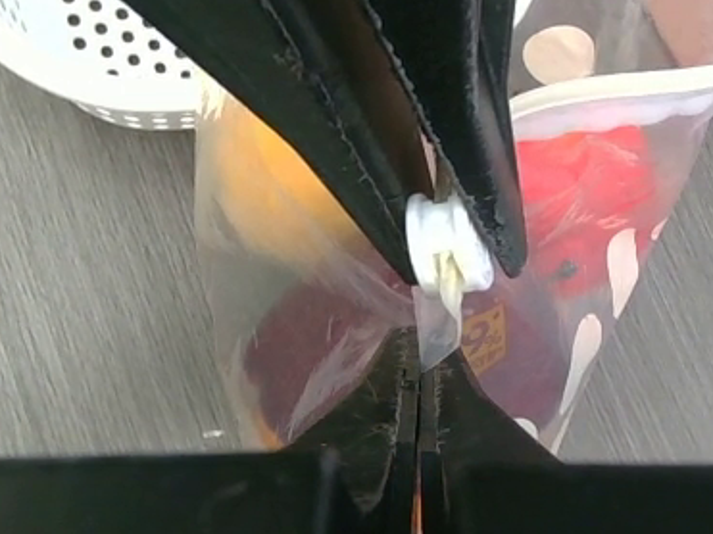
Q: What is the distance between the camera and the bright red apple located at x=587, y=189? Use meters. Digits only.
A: 0.151
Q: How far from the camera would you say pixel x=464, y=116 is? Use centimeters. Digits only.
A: 9.1
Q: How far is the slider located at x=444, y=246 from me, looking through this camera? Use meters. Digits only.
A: 0.108
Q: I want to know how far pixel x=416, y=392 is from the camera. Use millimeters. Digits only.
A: 110
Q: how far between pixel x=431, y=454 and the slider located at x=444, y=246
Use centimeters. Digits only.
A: 3.2
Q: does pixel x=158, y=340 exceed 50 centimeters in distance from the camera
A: no
